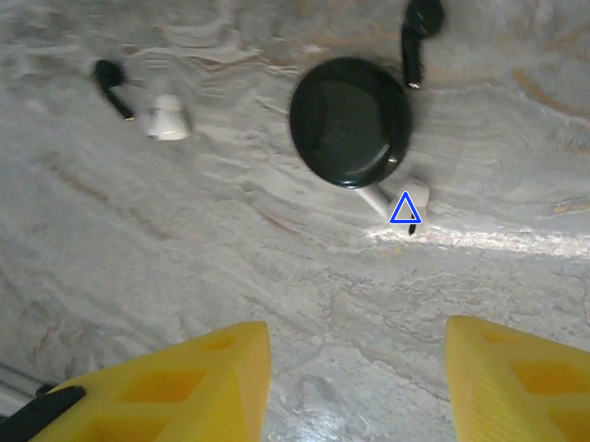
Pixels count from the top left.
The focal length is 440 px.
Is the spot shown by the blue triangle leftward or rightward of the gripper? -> right
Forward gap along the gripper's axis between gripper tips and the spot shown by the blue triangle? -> approximately 0.07 meters
